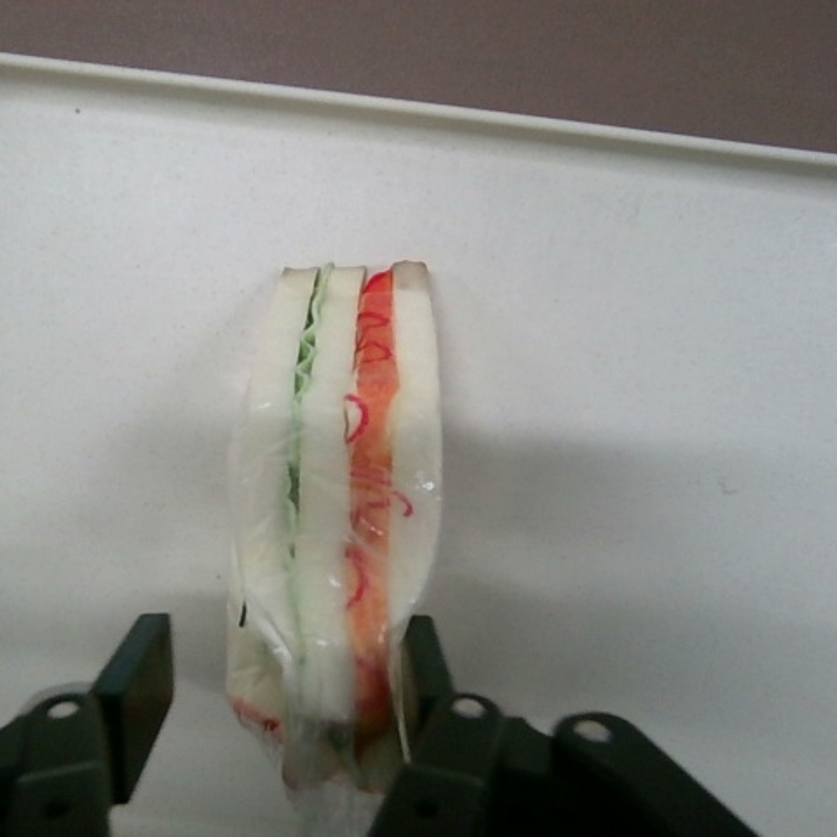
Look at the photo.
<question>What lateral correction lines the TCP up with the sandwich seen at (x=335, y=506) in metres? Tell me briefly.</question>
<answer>My estimate is 0.011 metres right.</answer>
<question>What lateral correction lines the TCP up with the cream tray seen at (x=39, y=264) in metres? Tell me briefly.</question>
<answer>My estimate is 0.085 metres left.</answer>
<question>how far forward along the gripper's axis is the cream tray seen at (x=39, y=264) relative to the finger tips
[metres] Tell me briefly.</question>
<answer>0.072 metres ahead.</answer>
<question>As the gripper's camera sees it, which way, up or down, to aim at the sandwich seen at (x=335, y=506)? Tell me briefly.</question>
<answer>Shift up.</answer>
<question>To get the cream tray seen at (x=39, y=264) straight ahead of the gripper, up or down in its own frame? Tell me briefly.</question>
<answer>Move up.</answer>
